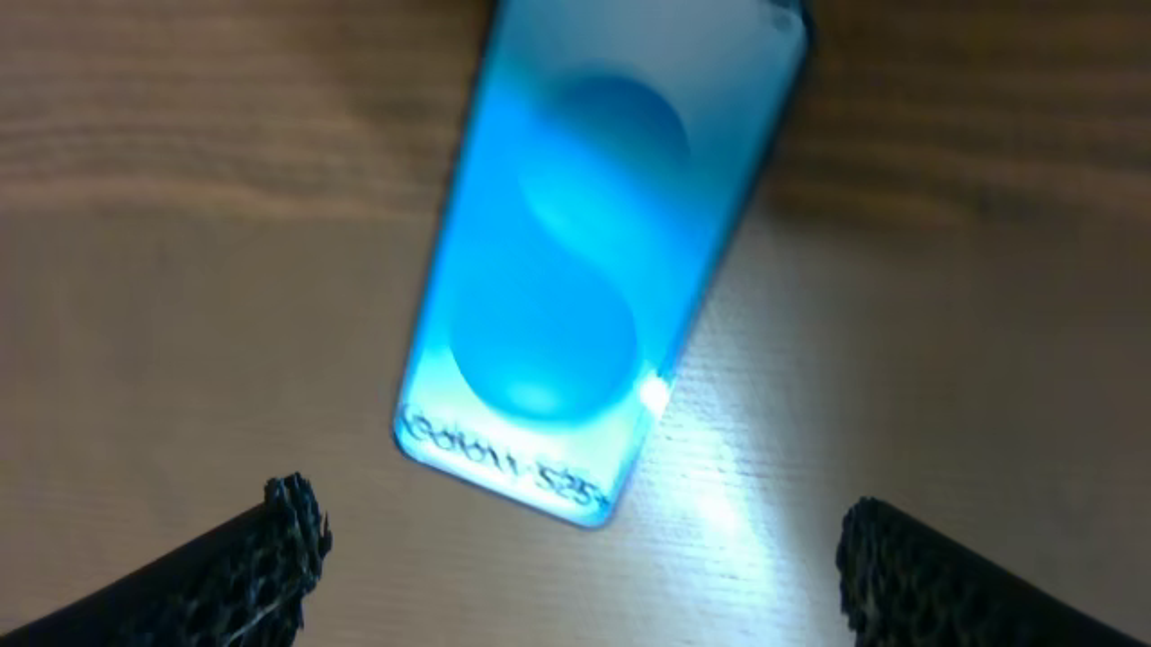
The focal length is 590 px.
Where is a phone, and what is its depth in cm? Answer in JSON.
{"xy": [633, 88], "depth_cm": 14.7}
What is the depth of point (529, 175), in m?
0.158
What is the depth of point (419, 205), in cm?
17.3
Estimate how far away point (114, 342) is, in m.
0.206
